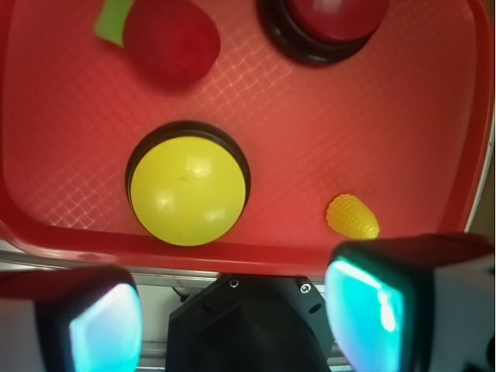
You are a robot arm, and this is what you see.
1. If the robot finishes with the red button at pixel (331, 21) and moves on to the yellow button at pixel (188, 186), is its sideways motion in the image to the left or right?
Left
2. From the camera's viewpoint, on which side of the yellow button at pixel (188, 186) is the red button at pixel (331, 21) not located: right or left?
Left
